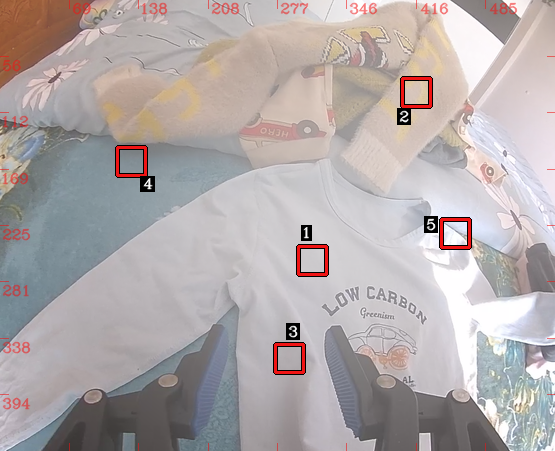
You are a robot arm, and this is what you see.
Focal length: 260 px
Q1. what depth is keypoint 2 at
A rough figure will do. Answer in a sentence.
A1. The camera sees keypoint 2 at a depth of 0.29 m.

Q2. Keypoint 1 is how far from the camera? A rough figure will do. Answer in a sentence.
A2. In camera coordinates, keypoint 1 has a depth of 0.27 m.

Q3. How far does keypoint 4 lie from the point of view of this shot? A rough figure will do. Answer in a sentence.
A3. Looking through the camera, keypoint 4 is about 0.30 m away.

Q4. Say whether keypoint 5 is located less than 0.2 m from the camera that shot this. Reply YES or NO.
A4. NO

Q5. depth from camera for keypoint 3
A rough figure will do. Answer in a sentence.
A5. The distance from the camera to keypoint 3 comes out to 0.20 m.

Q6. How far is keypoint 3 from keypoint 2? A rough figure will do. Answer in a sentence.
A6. The vector from keypoint 3 to keypoint 2 has a length of 0.36 m.

